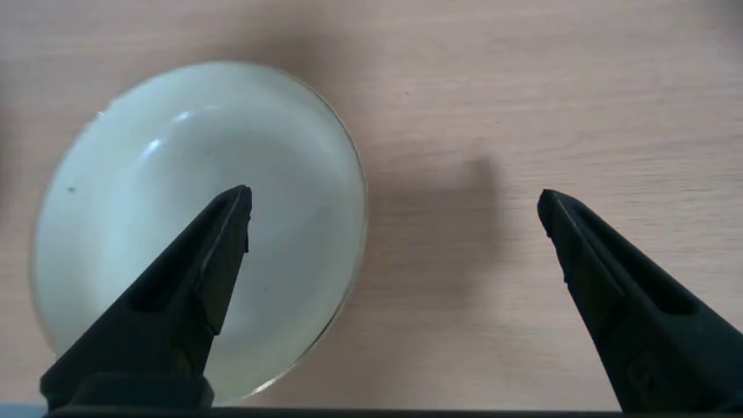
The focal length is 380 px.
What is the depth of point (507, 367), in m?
0.158
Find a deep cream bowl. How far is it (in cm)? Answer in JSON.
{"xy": [221, 127], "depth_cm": 20.0}
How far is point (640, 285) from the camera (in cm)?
8.3
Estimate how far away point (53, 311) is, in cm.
16.1
